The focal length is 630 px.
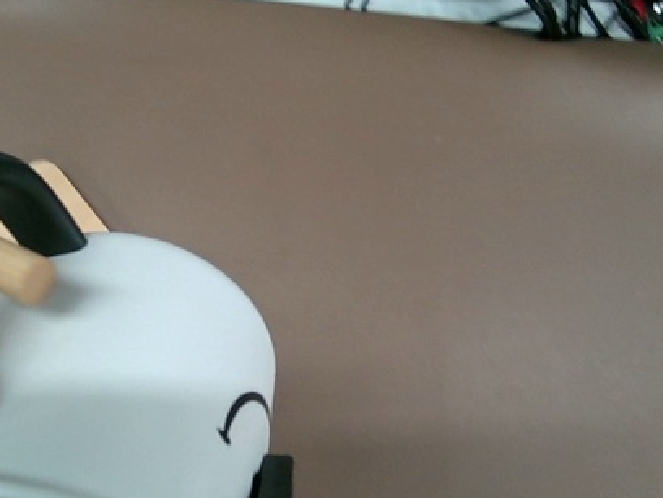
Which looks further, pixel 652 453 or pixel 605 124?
pixel 605 124

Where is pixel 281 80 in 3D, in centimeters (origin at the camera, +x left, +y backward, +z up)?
(4.1, -51.4, 13.6)

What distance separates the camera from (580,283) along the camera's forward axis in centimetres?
53.3

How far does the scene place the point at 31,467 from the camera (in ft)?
0.355

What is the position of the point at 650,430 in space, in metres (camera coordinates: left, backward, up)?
(-0.255, -0.514, -0.146)

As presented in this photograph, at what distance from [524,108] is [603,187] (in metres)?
0.097

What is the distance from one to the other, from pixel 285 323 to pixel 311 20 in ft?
0.841

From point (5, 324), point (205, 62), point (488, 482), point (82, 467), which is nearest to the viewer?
point (82, 467)

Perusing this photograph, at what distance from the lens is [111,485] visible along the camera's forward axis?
11.0 cm

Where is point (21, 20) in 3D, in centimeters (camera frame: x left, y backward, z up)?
(23.8, -47.3, 17.6)

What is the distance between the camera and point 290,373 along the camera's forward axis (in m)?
0.456

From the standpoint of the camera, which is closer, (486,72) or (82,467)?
(82,467)

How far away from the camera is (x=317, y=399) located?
45.6 centimetres

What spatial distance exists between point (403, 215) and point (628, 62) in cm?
27.5

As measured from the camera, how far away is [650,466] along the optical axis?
50.6 cm

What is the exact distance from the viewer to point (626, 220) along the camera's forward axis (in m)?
0.560

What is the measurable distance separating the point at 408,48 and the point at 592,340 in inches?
11.32

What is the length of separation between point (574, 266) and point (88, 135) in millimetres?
402

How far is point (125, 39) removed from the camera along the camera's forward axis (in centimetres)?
49.0

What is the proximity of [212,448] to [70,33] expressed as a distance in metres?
0.446

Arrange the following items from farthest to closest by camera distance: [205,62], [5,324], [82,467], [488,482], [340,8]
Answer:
[340,8] > [205,62] > [488,482] > [5,324] > [82,467]

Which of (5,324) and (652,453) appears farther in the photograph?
(652,453)

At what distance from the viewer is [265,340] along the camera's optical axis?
6.92 inches
